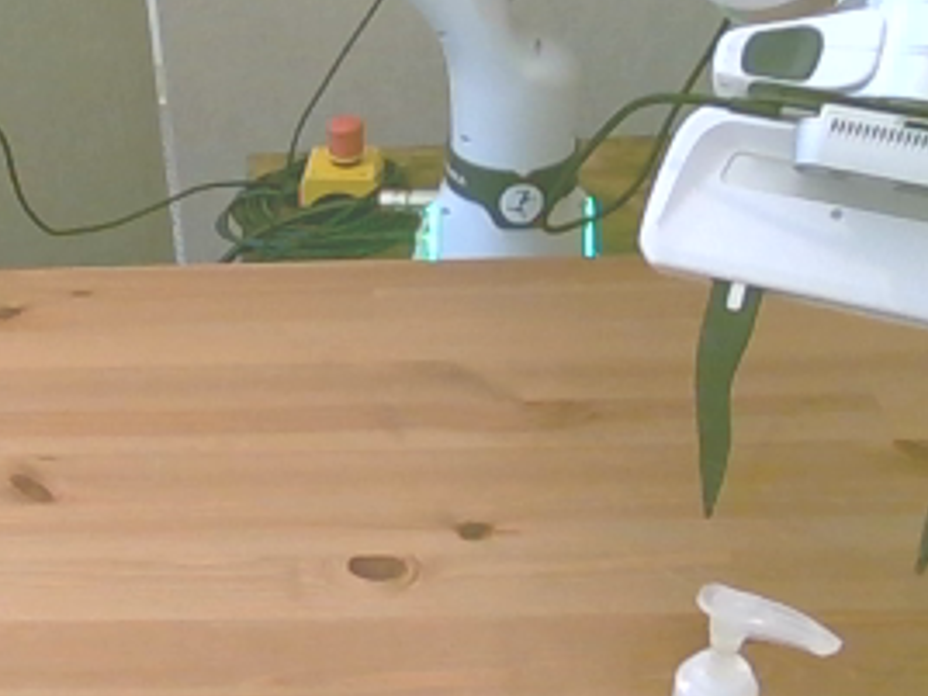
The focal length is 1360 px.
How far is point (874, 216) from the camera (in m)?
0.548
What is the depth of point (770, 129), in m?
0.561
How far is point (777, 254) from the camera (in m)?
0.559
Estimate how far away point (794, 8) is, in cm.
61.2
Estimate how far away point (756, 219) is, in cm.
56.3
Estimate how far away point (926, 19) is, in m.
0.525
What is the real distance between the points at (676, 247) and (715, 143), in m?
0.046
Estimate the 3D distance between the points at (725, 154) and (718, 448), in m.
0.124
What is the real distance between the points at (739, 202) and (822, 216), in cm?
3.3
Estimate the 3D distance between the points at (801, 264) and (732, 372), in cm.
5.2
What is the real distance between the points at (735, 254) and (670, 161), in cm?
4.8
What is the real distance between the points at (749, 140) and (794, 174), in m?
0.023
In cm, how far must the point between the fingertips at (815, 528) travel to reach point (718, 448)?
5.1
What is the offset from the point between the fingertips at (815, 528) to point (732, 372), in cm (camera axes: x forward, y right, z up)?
0.7, -3.2, 6.4
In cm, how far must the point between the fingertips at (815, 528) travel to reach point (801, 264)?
10.9
